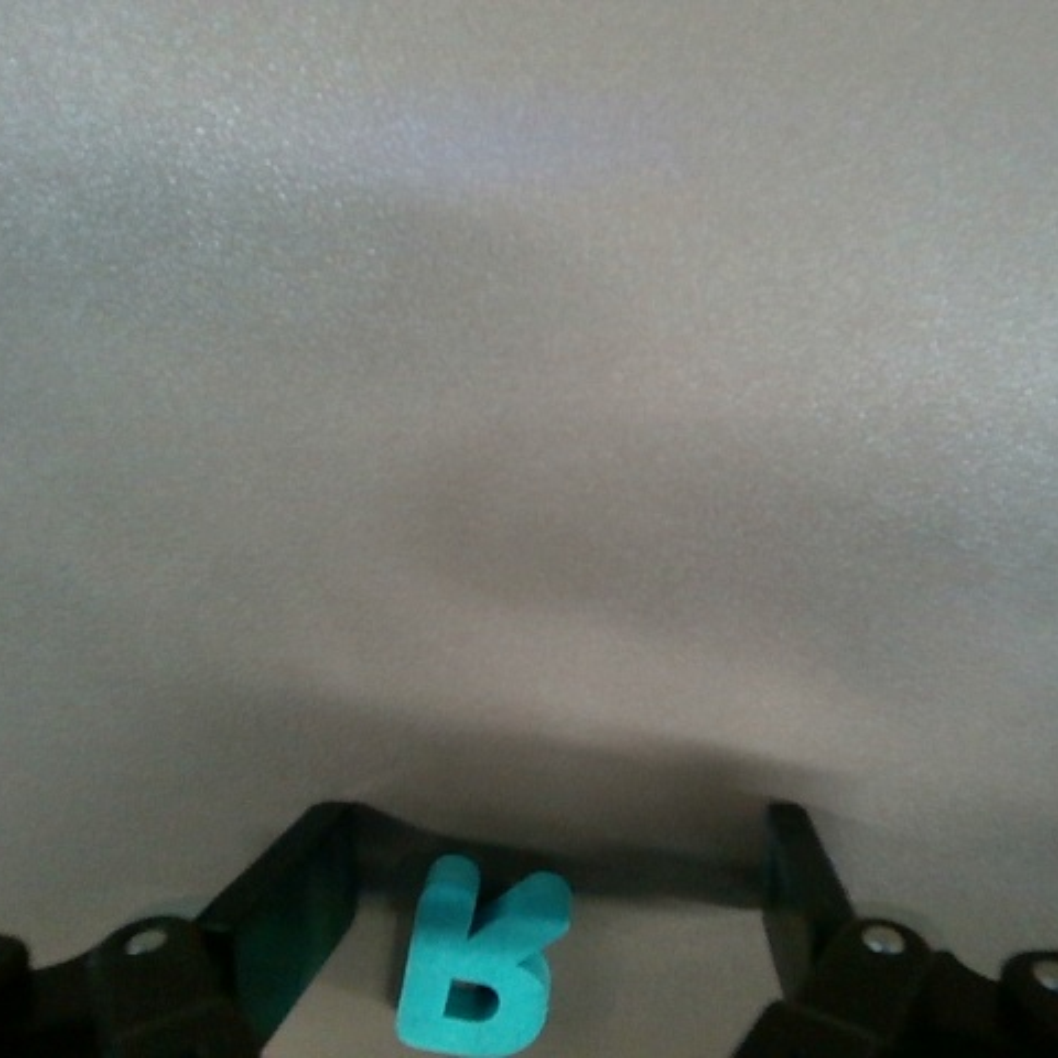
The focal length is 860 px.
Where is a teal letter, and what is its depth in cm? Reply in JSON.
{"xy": [474, 1001], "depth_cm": 14.8}
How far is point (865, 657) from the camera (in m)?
0.141
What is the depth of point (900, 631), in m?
0.140
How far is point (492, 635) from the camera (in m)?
0.138
